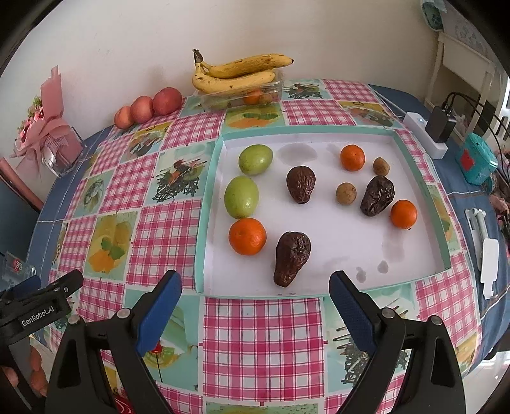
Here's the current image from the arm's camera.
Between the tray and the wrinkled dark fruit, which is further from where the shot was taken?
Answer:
The tray.
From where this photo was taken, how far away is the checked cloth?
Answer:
0.168 m.
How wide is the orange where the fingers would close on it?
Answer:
0.037 m.
